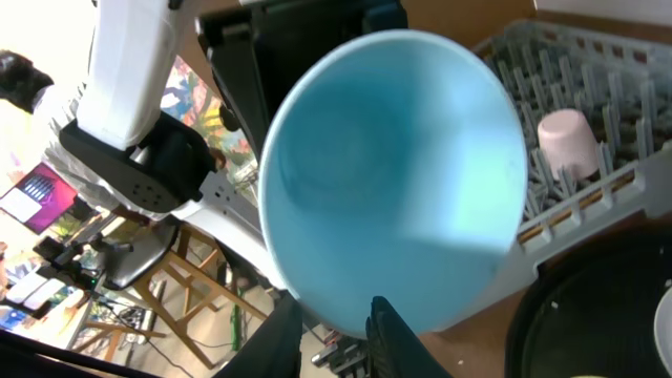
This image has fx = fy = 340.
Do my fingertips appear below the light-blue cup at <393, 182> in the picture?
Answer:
Yes.
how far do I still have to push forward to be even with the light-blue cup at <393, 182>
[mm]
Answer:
69 millimetres.
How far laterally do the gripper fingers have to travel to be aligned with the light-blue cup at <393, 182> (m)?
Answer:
0.027 metres to the right.
